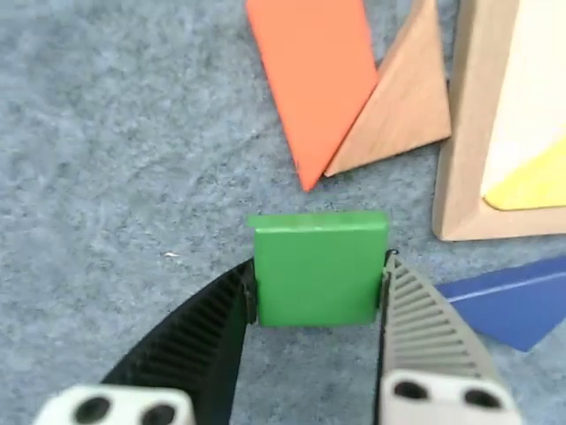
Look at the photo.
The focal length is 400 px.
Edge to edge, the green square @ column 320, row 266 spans 3.8 centimeters.
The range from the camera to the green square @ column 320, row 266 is 11.8 centimeters.
